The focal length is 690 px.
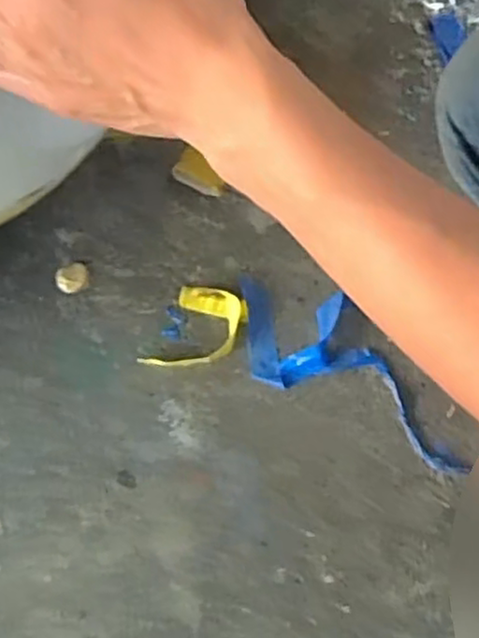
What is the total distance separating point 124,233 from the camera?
0.717 meters

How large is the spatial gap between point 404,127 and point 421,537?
426 millimetres

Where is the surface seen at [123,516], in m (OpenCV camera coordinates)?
(-0.104, 0.176, 0.608)

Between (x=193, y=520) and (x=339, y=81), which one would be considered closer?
(x=193, y=520)

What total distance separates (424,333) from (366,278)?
30mm

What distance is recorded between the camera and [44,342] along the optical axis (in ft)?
2.210

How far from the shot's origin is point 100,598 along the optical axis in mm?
583

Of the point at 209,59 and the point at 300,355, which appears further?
the point at 300,355

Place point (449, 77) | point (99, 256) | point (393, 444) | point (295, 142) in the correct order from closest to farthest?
1. point (295, 142)
2. point (449, 77)
3. point (393, 444)
4. point (99, 256)

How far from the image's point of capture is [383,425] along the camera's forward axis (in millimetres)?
628

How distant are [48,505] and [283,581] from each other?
0.219 metres

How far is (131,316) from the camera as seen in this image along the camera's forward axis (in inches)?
26.76

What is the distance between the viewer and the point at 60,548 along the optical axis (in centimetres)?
59.9

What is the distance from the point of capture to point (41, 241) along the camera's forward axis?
2.333ft

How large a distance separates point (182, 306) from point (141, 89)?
41.5 centimetres

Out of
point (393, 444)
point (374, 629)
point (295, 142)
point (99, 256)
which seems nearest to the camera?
point (295, 142)

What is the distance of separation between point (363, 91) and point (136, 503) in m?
0.494

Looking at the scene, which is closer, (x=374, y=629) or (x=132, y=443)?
(x=374, y=629)

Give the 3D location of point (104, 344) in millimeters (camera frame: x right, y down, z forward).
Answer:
(-130, 25, 671)

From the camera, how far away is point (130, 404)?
64.8 centimetres

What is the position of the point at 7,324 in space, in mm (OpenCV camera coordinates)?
(-225, 6, 679)

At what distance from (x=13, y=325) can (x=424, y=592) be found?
45.4 cm

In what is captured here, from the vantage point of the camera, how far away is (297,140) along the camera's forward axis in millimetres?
253
